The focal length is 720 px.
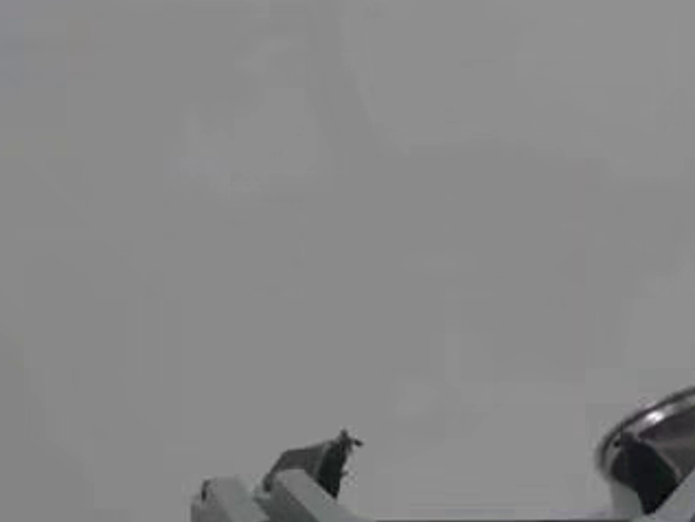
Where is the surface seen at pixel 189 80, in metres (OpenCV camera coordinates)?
(-0.141, -0.165, 0.691)

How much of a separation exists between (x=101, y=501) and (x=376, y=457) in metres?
0.263

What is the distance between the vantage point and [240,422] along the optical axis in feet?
2.289

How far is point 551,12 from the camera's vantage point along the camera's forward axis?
0.655m

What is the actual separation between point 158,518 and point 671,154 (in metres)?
0.596

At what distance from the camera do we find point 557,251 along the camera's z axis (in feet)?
2.163

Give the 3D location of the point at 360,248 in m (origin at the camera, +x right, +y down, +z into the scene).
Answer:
(0.015, -0.011, 0.681)

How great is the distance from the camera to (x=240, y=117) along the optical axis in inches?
27.09

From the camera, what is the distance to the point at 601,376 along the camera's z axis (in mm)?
659

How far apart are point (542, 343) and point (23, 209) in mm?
497

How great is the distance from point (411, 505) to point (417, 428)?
7.6 centimetres

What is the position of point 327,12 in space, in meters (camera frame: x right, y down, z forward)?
(-0.016, -0.227, 0.676)

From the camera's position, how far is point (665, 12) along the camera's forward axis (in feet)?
2.110

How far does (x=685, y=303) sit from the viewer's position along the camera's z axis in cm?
64.4

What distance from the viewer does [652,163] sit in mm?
647

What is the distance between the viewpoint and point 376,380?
0.683 m

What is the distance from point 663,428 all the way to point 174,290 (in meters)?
0.456

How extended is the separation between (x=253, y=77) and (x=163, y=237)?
16.9cm
